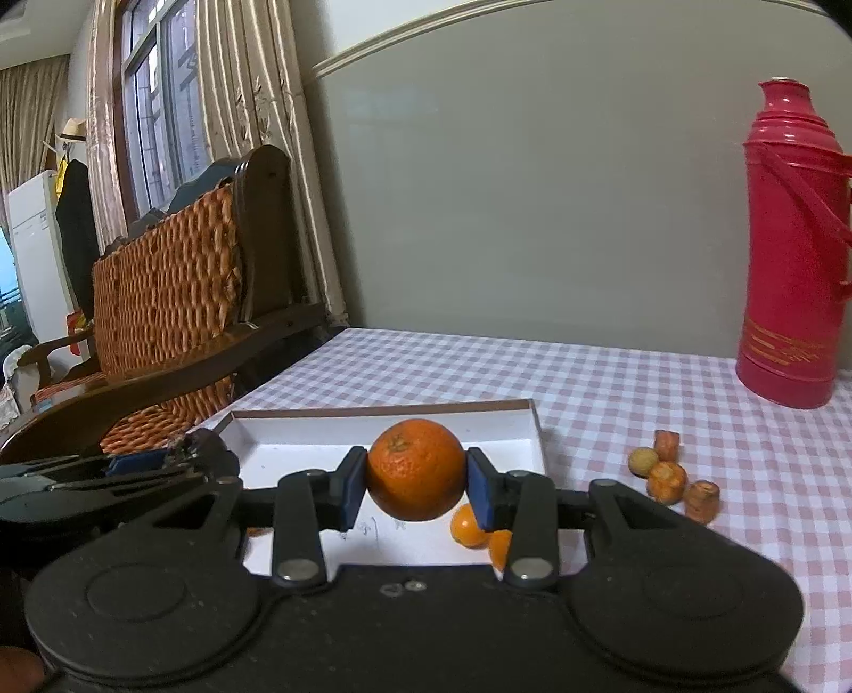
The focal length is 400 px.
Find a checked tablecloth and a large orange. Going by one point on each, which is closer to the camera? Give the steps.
Checked tablecloth: pixel (586, 384), depth ~ 44.8 cm
Large orange: pixel (417, 469), depth ~ 12.1 cm
Depths: 12.1 < 44.8
Answer: large orange
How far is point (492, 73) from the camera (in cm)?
48.0
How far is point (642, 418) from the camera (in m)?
0.363
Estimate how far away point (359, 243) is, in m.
0.757
